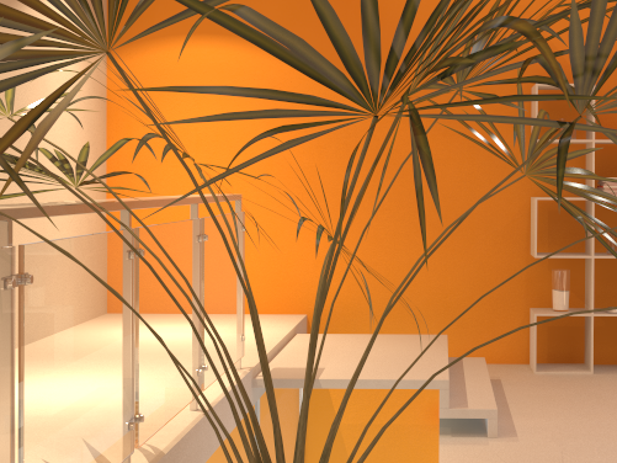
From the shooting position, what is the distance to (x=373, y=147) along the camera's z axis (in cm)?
790

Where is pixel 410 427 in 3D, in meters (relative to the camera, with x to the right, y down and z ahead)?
(0.75, 1.43, 7.96)

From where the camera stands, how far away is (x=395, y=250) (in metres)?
7.91

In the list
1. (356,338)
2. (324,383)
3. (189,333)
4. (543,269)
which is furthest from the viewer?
(543,269)

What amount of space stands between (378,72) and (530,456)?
12.3 ft

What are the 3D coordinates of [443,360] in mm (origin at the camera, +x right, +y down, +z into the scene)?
(775, 736, 6225)

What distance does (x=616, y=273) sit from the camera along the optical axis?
25.4ft

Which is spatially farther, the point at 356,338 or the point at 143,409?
the point at 356,338

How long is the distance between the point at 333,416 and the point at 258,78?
252 centimetres

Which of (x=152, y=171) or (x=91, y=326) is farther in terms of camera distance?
(x=152, y=171)

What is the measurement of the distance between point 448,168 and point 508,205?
0.51 metres

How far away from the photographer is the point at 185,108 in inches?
317

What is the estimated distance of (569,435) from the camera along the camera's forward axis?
5.62 metres

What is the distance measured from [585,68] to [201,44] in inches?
244

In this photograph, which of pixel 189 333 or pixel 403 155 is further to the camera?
pixel 403 155

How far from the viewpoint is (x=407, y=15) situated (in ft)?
5.42

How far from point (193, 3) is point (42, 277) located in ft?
4.79

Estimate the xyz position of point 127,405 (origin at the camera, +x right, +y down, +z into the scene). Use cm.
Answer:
(-57, 56, 362)

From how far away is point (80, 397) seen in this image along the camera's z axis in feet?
10.4

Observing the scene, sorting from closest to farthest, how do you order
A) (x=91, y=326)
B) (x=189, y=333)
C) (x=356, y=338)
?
(x=91, y=326) → (x=189, y=333) → (x=356, y=338)

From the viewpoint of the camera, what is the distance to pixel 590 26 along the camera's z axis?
1.92 meters

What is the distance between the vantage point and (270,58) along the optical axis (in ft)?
26.1

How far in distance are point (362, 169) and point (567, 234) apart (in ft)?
5.10
